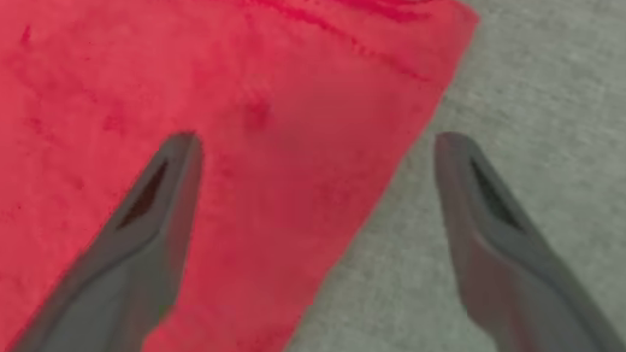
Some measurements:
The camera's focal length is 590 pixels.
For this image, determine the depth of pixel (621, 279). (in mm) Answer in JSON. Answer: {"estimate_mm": 127}
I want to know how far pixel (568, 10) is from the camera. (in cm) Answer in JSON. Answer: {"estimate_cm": 12.1}
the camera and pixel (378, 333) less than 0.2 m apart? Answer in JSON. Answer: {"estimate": true}
